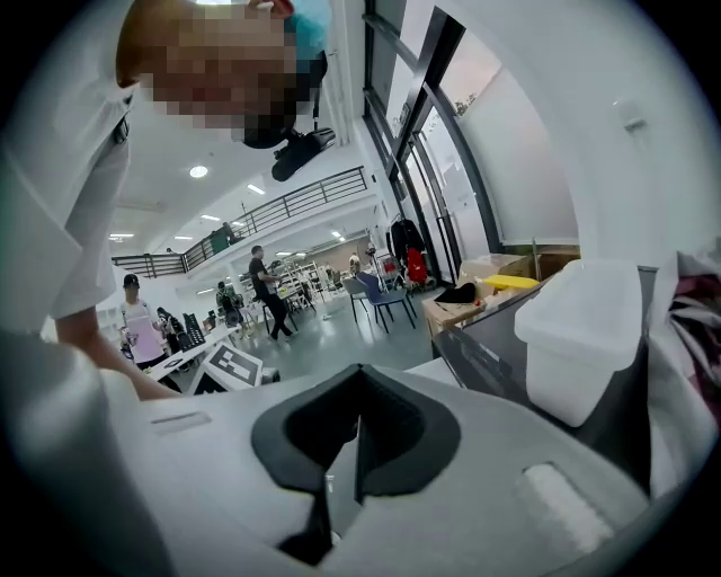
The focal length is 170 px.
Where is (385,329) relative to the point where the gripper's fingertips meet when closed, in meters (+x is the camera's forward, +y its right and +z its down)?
(1.953, 0.320, 0.524)

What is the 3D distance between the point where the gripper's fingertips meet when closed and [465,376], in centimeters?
15.3

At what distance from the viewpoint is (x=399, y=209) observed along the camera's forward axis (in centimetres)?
367.5

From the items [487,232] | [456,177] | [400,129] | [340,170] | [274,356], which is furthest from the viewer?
[340,170]

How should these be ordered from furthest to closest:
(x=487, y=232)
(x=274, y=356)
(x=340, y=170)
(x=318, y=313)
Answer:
(x=340, y=170), (x=318, y=313), (x=274, y=356), (x=487, y=232)

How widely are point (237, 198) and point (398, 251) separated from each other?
5921 mm

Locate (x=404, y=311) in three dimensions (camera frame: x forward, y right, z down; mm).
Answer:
(2494, 667, 427)

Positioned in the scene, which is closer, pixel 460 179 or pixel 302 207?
pixel 460 179

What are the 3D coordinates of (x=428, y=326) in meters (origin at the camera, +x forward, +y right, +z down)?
(1.405, 0.593, 0.376)

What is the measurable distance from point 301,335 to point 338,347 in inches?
48.77

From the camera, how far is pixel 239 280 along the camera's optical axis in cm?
520.3

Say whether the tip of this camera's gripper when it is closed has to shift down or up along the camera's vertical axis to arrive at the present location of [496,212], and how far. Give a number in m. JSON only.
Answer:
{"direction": "up", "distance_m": 0.675}

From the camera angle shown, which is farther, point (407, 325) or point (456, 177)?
point (407, 325)

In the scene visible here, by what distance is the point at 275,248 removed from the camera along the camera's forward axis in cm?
528.4

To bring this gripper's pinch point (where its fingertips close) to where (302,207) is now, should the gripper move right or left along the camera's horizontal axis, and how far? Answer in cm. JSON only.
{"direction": "left", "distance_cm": 174.3}

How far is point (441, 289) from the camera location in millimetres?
2786

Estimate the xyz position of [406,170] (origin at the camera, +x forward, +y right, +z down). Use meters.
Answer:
(2.624, 0.798, -1.970)

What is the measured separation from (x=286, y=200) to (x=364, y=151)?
106.63 inches

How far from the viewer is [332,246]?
5479 mm

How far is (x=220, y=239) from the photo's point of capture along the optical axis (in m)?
5.020

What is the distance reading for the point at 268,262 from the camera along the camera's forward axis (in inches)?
216.93

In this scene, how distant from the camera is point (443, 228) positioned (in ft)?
7.013

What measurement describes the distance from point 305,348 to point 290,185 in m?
4.877

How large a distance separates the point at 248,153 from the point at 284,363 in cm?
567.2

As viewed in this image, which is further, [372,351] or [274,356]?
[274,356]

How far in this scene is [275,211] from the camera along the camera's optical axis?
4.838 meters

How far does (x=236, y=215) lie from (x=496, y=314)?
7.157m
